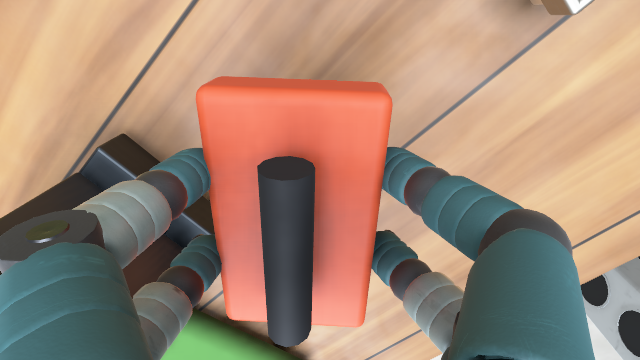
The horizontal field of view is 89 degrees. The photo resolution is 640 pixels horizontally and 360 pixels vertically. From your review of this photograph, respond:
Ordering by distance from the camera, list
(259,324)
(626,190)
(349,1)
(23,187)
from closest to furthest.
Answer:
(349,1)
(626,190)
(23,187)
(259,324)

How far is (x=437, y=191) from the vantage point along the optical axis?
0.296ft

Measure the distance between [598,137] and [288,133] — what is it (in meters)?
0.182

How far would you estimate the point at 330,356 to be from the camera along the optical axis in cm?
27.7

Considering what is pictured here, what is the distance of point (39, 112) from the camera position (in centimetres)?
19.2

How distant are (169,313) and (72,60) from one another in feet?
0.519

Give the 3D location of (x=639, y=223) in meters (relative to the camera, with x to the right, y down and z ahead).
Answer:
(0.198, 0.027, 0.204)

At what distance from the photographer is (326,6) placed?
6.28 inches

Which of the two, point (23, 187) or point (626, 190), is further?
point (23, 187)

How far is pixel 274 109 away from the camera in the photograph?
0.320 ft

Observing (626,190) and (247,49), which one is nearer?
(247,49)

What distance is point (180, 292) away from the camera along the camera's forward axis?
0.105m

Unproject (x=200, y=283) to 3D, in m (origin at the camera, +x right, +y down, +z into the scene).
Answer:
(-0.041, 0.036, 0.114)

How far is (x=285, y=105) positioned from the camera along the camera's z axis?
97 millimetres

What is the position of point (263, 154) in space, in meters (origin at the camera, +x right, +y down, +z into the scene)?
(-0.018, -0.008, 0.104)

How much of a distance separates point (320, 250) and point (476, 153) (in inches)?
4.73

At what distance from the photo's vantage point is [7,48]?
0.177 meters

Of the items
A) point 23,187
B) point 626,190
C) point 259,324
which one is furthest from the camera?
point 259,324

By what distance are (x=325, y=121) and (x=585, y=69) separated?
0.153m

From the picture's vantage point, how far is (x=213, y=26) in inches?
6.55

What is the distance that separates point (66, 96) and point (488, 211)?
22.1 cm

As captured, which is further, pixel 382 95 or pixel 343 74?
pixel 343 74

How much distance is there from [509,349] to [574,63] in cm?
17.7
